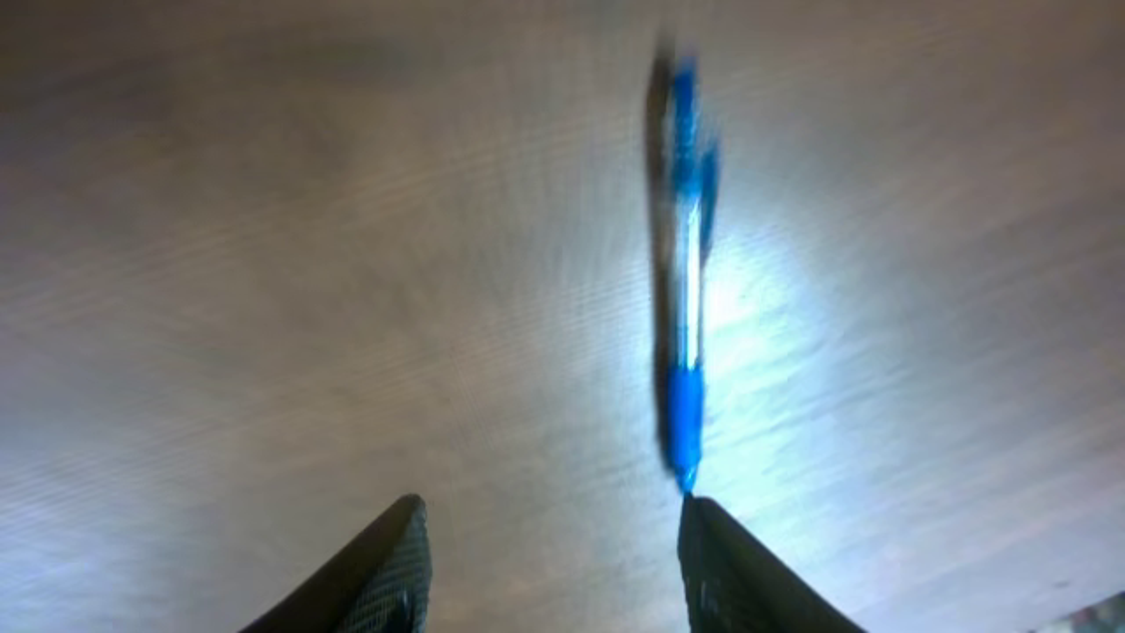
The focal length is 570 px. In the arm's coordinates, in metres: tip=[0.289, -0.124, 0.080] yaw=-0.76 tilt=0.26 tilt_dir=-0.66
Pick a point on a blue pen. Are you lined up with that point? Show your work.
Blue pen: pixel (693, 152)
Spot straight below the gripper: (487, 322)
Error right in the image ≈ 0.062 m
Error up in the image ≈ 0.048 m
Image right, in the arm's axes = (cos(yaw), sin(yaw)) = (cos(-0.76), sin(-0.76)) = (0.725, -0.689)
Image up, in the arm's axes = (-sin(yaw), cos(yaw)) = (0.689, 0.725)
Move = error right × image right + error up × image up = 0.062 × (0.725, -0.689) + 0.048 × (0.689, 0.725) = (0.078, -0.008) m
Goal = tip + move = (0.289, -0.124) + (0.078, -0.008) = (0.367, -0.132) m
Distance to move = √(0.078² + (-0.008)²) = 0.078 m
Lined up (within 0.02 m)? 0.078 ≥ 0.02, so no
